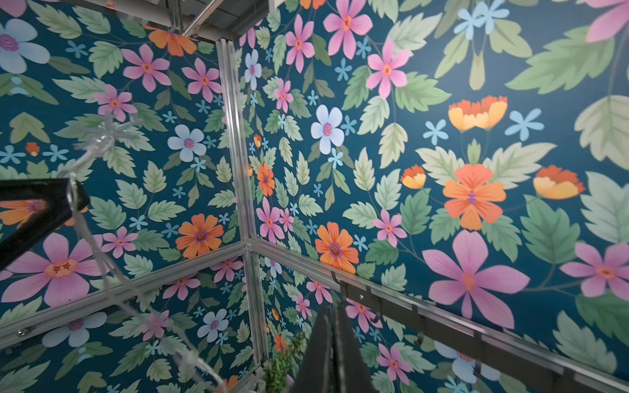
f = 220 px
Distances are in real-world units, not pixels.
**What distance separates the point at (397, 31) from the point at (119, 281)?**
roughly 0.725 metres

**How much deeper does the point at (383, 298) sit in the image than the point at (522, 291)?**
It's 0.113 metres farther away.

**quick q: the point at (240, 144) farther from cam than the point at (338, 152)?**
yes

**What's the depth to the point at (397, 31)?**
0.314 metres.

